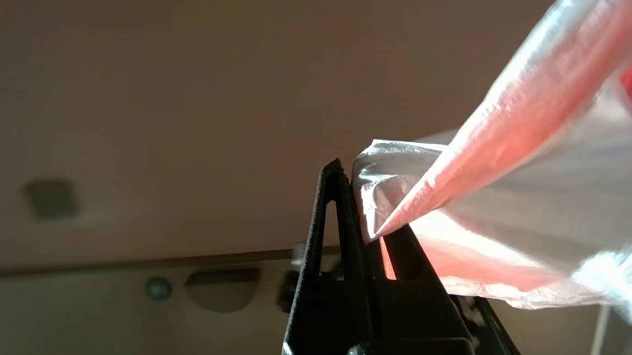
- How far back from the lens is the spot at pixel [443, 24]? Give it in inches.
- 23.9 inches.
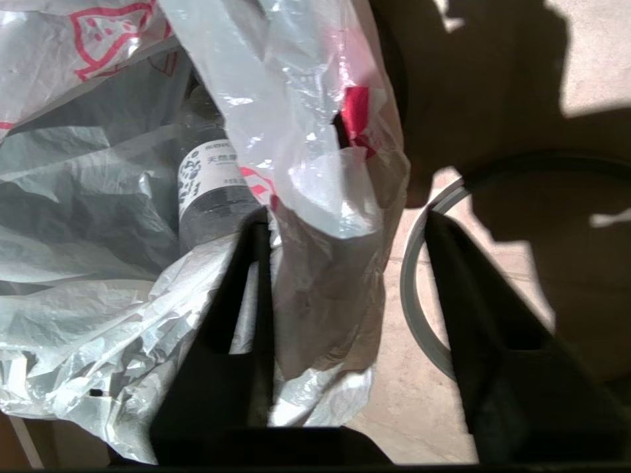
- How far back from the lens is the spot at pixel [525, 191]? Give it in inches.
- 14.0 inches.
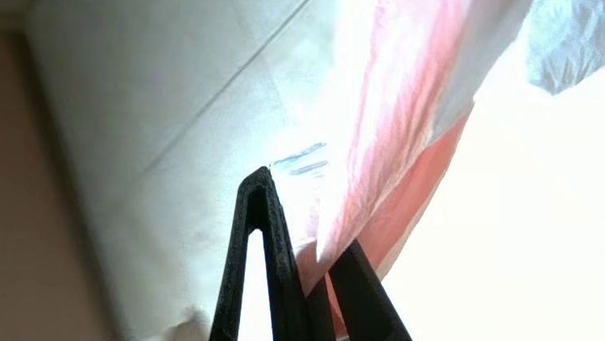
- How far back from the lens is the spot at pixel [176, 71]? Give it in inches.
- 30.3 inches.
